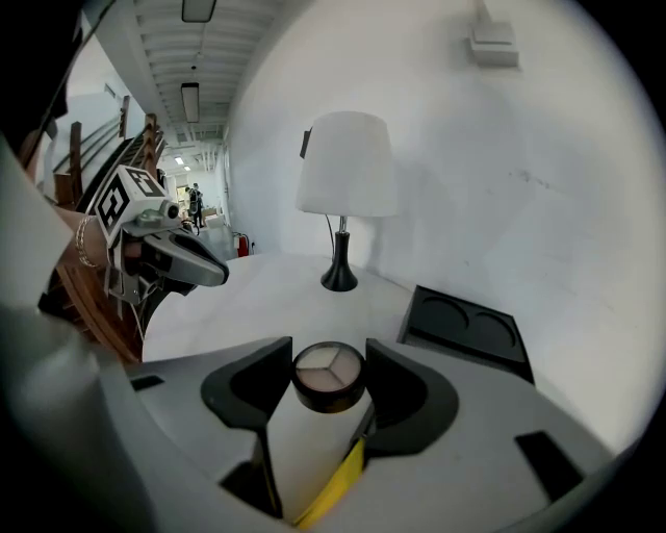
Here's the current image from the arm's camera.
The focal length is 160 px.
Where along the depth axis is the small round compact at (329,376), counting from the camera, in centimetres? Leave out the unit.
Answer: 8.6
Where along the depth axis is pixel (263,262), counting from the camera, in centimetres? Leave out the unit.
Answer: 50.7
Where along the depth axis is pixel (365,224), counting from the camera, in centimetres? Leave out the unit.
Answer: 44.5
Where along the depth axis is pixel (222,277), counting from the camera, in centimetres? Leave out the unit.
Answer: 16.0
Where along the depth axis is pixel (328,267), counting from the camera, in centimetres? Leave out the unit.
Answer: 49.5
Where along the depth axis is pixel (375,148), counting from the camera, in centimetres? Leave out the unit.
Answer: 21.0
